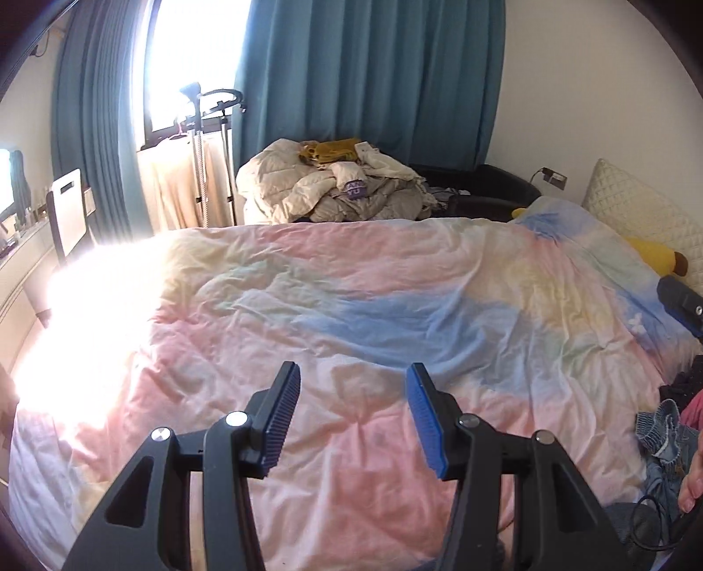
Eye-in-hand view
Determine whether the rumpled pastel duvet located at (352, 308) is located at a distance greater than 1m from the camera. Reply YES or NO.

NO

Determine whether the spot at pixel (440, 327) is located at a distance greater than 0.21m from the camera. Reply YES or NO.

YES

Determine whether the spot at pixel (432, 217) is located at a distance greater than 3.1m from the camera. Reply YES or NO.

NO

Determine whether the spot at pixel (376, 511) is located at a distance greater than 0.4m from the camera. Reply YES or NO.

NO

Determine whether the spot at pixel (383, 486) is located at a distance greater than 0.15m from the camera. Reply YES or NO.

YES

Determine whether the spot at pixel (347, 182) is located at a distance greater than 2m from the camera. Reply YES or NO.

NO

